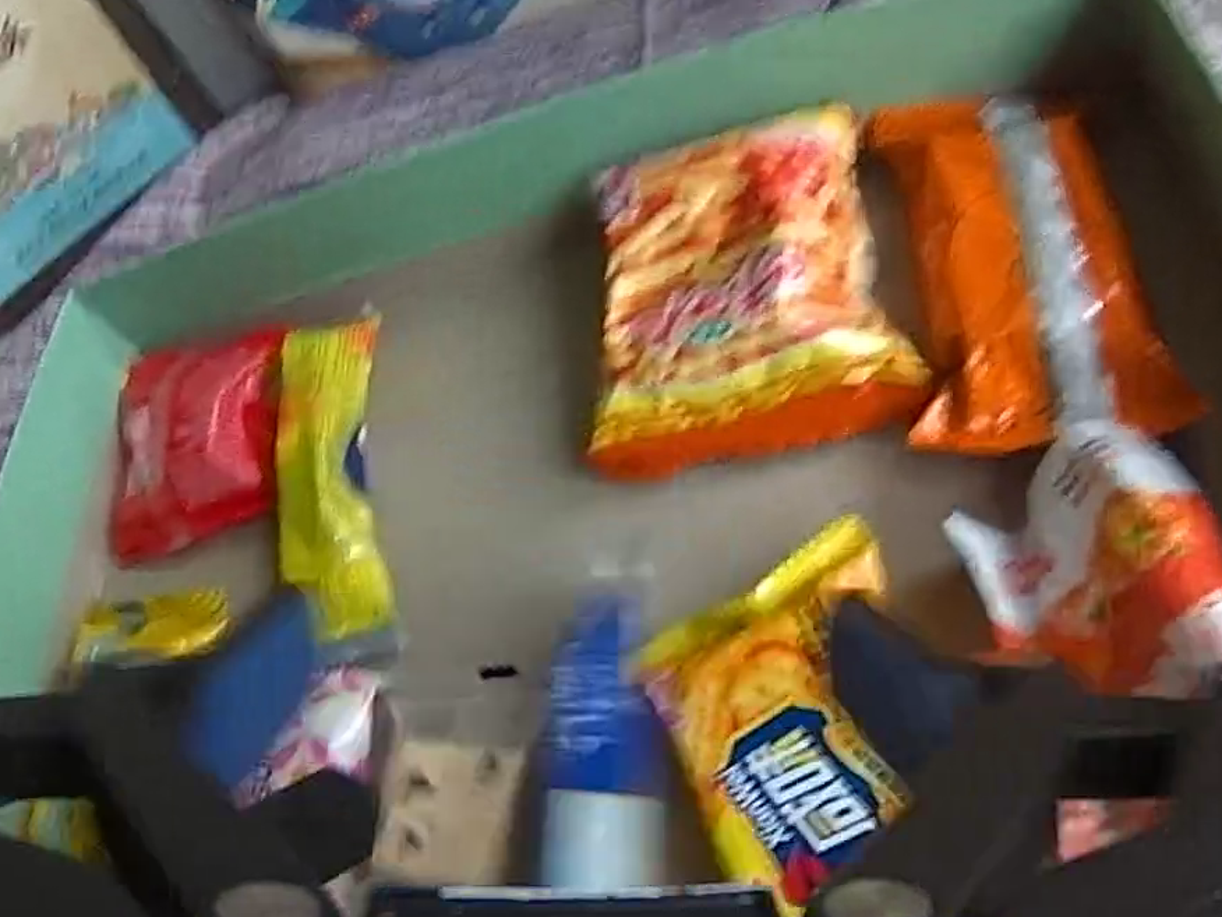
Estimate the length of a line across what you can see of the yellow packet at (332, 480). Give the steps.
True size: about 2.7 cm
Edge pixels: (276, 484), (365, 479)
Apparent size = sqrt((365 - 276)^2 + (484 - 479)^2) = 89 px
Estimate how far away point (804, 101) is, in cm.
28.4
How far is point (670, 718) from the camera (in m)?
0.209
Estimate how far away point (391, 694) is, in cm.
26.8
